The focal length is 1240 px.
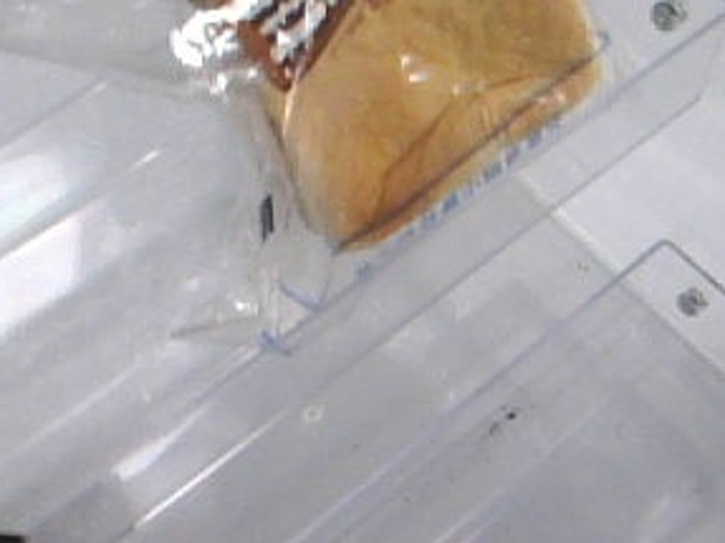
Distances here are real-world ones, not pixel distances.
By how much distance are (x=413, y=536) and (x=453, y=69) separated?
155 millimetres

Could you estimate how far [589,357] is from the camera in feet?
1.262

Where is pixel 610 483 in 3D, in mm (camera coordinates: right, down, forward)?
(74, 63, 362)

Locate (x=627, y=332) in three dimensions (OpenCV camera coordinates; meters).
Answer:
(0.084, 0.019, 0.389)

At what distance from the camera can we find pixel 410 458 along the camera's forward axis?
1.207 feet

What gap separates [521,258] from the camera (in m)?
0.405

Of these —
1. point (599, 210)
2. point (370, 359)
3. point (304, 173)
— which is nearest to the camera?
point (304, 173)

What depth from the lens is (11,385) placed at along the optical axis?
0.375 metres

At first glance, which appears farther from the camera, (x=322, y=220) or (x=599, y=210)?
(x=599, y=210)

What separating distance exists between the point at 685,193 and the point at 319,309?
8.05 inches

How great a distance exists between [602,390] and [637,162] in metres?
0.089

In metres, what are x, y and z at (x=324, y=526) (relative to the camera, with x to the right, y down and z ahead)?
(-0.011, 0.074, 0.356)

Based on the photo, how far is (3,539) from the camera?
10.2 centimetres

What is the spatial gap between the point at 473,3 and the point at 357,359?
0.159 meters

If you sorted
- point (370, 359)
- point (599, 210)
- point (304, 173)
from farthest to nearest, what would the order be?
point (599, 210)
point (370, 359)
point (304, 173)

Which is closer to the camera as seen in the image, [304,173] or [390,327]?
[304,173]

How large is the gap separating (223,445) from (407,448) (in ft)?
0.181

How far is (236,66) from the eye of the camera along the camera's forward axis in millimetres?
231

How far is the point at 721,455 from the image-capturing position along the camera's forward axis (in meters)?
0.366

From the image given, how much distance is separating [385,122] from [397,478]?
148 millimetres

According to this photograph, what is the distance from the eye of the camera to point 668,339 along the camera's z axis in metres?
0.387

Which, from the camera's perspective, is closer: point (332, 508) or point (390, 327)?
point (332, 508)

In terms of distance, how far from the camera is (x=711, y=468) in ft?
1.196
